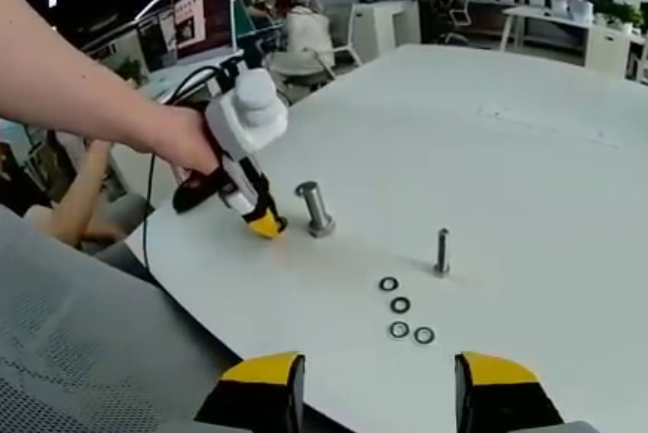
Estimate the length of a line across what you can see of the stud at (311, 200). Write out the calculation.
Real span ~ 7.2 cm
Opposite edges: (305, 181), (324, 236)
Span in the image = sqrt((324 - 305)**2 + (236 - 181)**2) = 58 px
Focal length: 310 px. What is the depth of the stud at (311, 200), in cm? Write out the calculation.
Distance from the camera = focal length * real span / span in the image = 310 * 7.2 / 58 = 38.5 cm
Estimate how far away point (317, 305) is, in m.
0.314
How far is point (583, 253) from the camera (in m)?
0.300
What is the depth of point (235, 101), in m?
0.269
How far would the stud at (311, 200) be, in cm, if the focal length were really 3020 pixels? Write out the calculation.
Distance from the camera = focal length * real span / span in the image = 3020 * 7.2 / 58 = 374.9 cm
